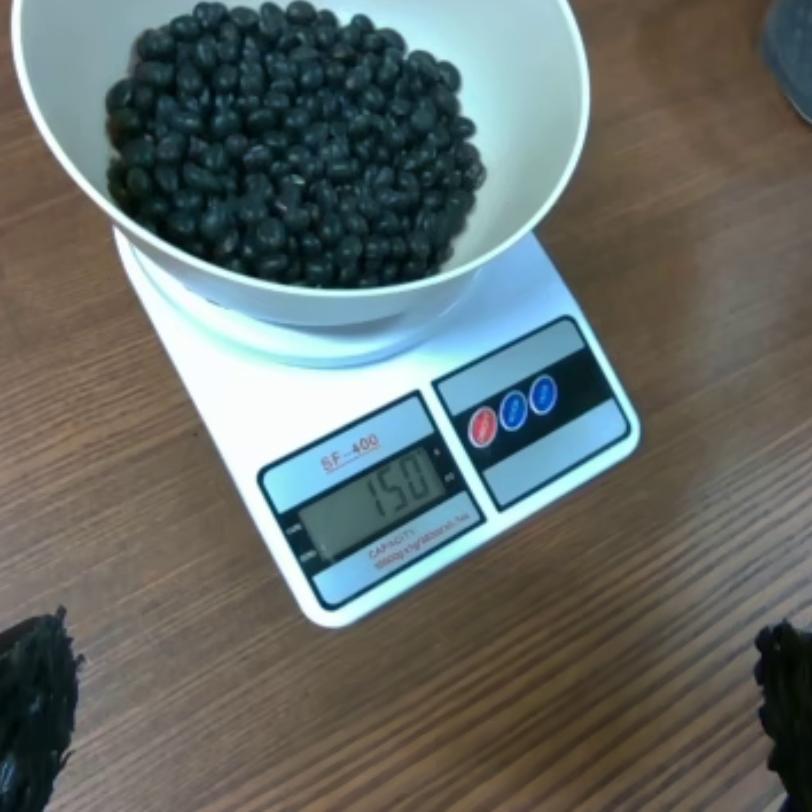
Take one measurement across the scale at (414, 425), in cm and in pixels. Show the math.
True size ~ 14.9 cm
Edges: (215, 438), (549, 260)
Size in the image = sqrt((549 - 215)**2 + (438 - 260)**2) = 378 px
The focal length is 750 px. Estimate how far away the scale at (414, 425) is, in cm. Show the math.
Depth = focal length * true size / size in the image = 750 * 14.9 / 378 = 29.6 cm
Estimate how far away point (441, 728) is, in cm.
26.9
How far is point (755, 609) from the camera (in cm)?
31.0
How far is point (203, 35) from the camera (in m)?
0.265
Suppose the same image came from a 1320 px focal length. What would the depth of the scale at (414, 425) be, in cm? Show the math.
Depth = focal length * true size / size in the image = 1320 * 14.9 / 378 = 52.0 cm
